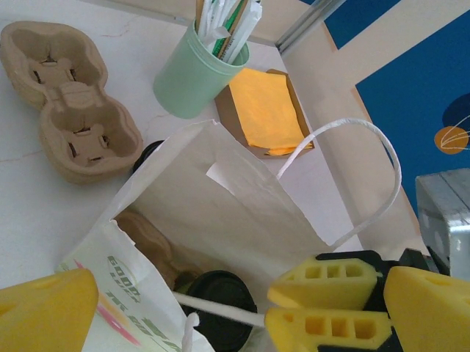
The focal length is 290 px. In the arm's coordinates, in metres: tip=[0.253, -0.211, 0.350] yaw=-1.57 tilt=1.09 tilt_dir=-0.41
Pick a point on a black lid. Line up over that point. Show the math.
Black lid: pixel (228, 335)
Spot straight below the gripper: (69, 319)
Error right in the image ≈ 0.135 m
Error up in the image ≈ -0.017 m
Image right, in the arm's axes = (cos(yaw), sin(yaw)) = (cos(-1.57), sin(-1.57)) = (0.001, -1.000)
Image up, in the arm's axes = (-sin(yaw), cos(yaw)) = (1.000, 0.001)
Move = error right × image right + error up × image up = 0.135 × (0.001, -1.000) + (-0.017) × (1.000, 0.001) = (-0.017, -0.135) m
Target = tip + move = (0.253, -0.211) + (-0.017, -0.135) = (0.236, -0.346) m
Distance to move = √((-0.017)² + (-0.135)²) = 0.136 m
Lined up to begin with (within 0.02 m)? 0.136 ≥ 0.02, so no
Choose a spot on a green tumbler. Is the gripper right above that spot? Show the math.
Green tumbler: pixel (193, 76)
Spot straight below the gripper: (69, 319)
Error right in the image ≈ 0.078 m
Error up in the image ≈ 0.341 m
Image right, in the arm's axes = (cos(yaw), sin(yaw)) = (cos(-1.57), sin(-1.57)) = (0.001, -1.000)
Image up, in the arm's axes = (-sin(yaw), cos(yaw)) = (1.000, 0.001)
Move = error right × image right + error up × image up = 0.078 × (0.001, -1.000) + 0.341 × (1.000, 0.001) = (0.341, -0.078) m
Target = tip + move = (0.253, -0.211) + (0.341, -0.078) = (0.594, -0.289) m
Distance to move = √(0.341² + (-0.078)²) = 0.350 m
Lined up (within 0.02 m)? 0.350 ≥ 0.02, so no
